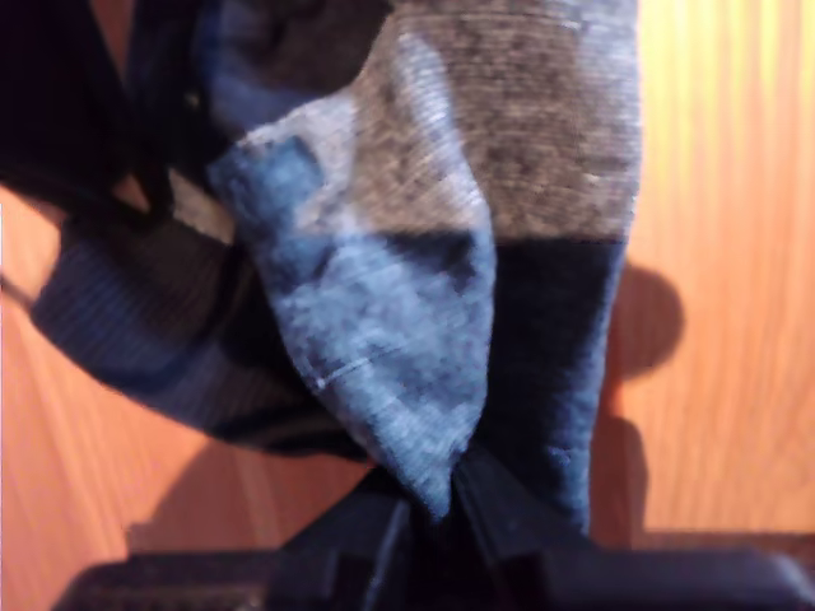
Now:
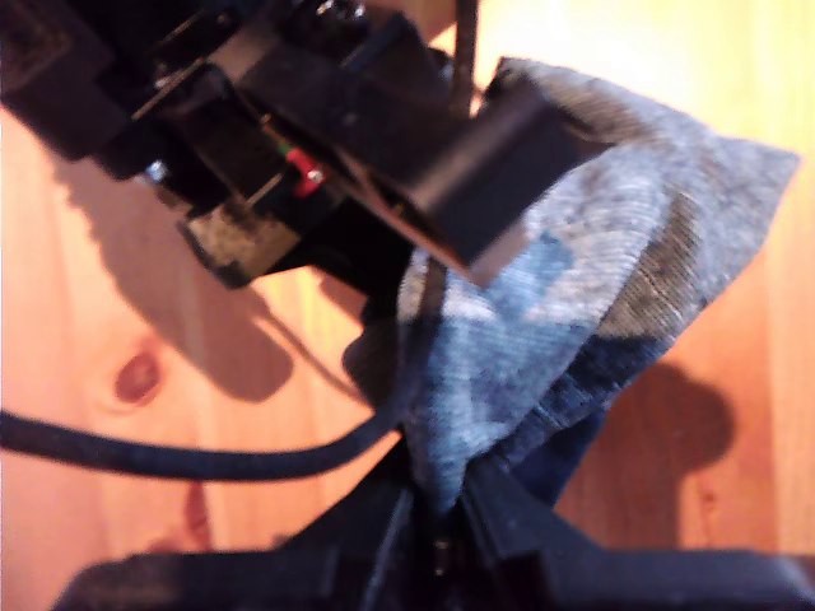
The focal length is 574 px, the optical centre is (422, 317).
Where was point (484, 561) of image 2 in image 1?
on the gripper
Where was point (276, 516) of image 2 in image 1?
[15, 517]
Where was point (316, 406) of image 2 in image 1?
[37, 373]
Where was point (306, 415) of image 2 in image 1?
[26, 385]
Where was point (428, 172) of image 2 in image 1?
moved
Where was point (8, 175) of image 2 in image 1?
out of view
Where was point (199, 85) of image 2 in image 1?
out of view
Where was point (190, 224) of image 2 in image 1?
moved
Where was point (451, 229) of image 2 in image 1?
moved
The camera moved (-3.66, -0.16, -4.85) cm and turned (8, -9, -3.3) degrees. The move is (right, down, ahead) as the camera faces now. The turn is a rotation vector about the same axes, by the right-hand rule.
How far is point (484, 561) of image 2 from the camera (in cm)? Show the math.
In image 1: it moves with the camera, so can't triangulate
Depth: about 8.1 cm
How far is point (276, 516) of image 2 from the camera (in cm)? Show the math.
In image 1: (15, 517)
Lens distortion: small
With the camera's turn undone = (15, 517) rotated by (-8, 9, 3.3) degrees = (108, 567)
Parallax in x = 108 - 276 = -168 px
Pixels from centre = 108 - 422 = -314 px
Depth = (focal length * move right - pixels from centre * move ahead) / parallax = (574 * (-3.66) - (-314) * (-4.85)) / (-168) = (-2100.84 - 1522.9) / (-168) = -3623.74 / (-168) = 21.6 cm
